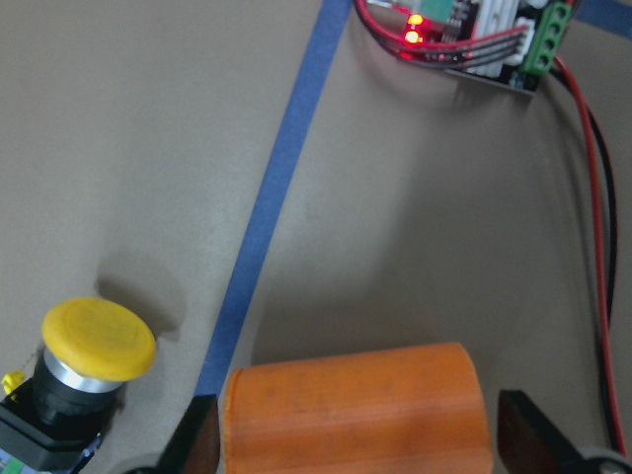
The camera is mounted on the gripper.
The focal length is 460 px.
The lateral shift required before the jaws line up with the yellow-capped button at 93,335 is 8.8 cm left.
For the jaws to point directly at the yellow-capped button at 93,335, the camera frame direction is up.
